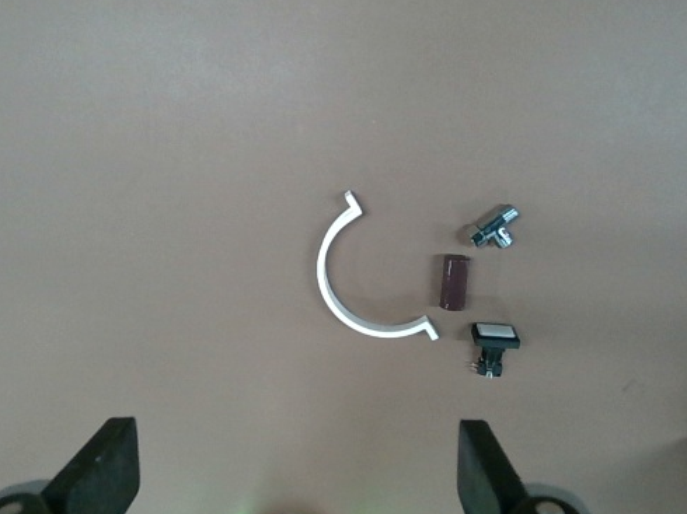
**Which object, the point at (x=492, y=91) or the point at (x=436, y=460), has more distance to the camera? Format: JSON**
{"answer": "point at (x=436, y=460)"}

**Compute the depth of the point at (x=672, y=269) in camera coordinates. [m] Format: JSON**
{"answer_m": 0.628}

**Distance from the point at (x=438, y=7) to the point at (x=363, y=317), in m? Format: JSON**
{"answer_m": 0.358}

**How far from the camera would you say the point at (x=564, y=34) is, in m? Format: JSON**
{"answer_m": 0.576}

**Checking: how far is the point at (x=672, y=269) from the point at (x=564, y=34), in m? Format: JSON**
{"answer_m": 0.294}

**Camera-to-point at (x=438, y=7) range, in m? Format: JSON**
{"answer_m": 0.576}

